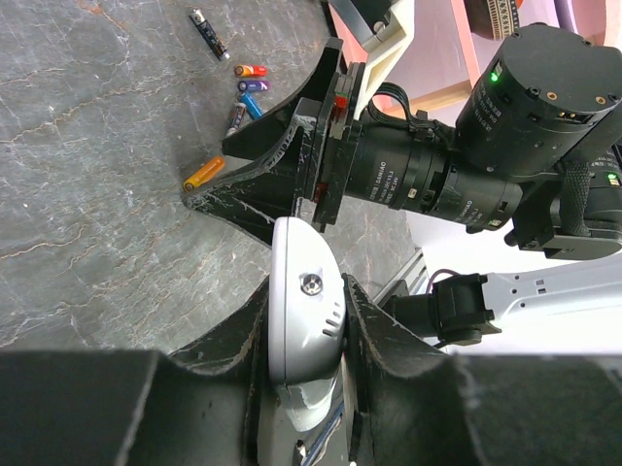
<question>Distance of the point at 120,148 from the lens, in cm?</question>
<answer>22.8 centimetres.</answer>
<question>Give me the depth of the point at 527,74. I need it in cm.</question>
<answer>16.2 centimetres.</answer>
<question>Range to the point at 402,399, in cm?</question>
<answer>4.8 centimetres.</answer>
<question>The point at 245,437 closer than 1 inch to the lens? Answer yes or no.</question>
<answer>No.</answer>
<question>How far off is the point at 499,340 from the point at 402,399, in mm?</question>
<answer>870 millimetres.</answer>
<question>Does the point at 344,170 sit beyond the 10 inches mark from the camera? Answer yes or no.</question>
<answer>No.</answer>
